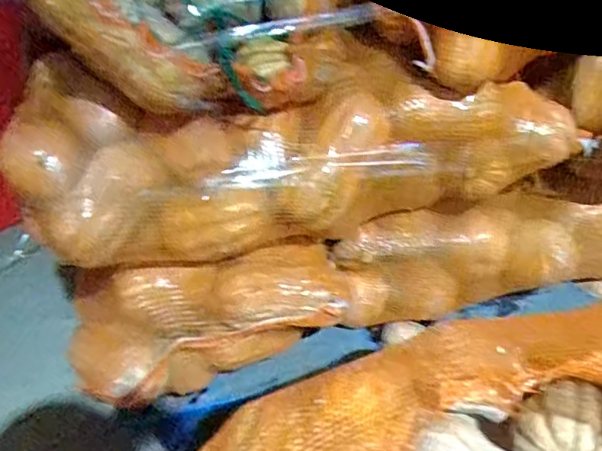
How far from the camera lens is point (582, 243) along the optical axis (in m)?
0.96

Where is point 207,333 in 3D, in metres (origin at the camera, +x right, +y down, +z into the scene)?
(-0.142, 0.163, 0.845)

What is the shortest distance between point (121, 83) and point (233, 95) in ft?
0.45

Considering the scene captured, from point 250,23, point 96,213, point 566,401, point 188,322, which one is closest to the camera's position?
point 566,401

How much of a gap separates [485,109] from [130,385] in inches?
25.52

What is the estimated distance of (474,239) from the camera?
0.88 metres

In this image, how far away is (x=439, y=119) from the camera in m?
0.76

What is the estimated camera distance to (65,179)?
0.72 metres

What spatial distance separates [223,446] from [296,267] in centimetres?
37.6

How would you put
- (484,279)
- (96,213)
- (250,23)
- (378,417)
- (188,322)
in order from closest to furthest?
(378,417) < (250,23) < (96,213) < (188,322) < (484,279)

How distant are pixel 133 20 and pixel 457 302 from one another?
72.7 cm

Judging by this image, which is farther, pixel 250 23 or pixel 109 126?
pixel 109 126

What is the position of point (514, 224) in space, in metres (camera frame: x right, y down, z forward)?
(0.363, -0.002, 0.937)

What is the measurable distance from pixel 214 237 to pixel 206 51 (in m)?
0.24

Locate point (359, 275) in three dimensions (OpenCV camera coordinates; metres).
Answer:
(0.099, 0.084, 0.931)

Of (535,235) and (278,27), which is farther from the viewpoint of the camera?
(535,235)

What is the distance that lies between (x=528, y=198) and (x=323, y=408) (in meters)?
0.66

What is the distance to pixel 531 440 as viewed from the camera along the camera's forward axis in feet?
1.88

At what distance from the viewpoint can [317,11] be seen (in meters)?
0.64

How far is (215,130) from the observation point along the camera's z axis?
28.89 inches

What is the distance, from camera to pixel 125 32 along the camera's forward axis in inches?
22.38

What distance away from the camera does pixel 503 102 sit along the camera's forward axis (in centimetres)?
78.7

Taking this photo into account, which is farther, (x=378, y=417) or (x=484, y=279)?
(x=484, y=279)
